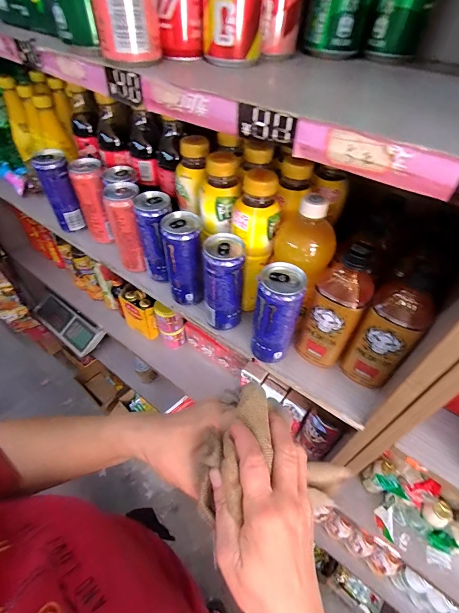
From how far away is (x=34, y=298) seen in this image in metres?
1.276

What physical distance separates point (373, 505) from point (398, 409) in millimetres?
396

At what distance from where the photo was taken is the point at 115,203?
47.3 cm

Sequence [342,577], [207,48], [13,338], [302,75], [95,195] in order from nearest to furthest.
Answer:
[207,48] → [302,75] → [95,195] → [342,577] → [13,338]

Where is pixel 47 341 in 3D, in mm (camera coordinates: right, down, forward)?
(-853, 163, 1475)

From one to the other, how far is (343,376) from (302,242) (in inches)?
7.92

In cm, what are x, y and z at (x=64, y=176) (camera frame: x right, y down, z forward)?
(-30.0, -23.5, 57.1)

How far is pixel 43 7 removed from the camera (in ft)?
1.133

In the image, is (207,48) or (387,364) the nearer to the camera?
(207,48)

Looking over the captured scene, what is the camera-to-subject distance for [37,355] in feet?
5.101

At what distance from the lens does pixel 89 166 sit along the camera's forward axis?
546mm

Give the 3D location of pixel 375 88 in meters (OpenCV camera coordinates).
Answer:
(0.171, -0.257, 0.370)

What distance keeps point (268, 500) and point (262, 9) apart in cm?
43.2

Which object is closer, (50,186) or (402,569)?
(50,186)

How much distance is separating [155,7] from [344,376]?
46.0 centimetres

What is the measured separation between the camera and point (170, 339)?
0.813 m

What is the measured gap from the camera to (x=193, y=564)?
1069 mm

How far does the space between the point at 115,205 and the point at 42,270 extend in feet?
2.993

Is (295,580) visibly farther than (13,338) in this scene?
No

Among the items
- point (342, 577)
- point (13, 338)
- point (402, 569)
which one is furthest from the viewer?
point (13, 338)

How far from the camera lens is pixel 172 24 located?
298mm

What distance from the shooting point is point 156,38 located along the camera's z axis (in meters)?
0.295

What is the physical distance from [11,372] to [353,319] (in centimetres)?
182.6
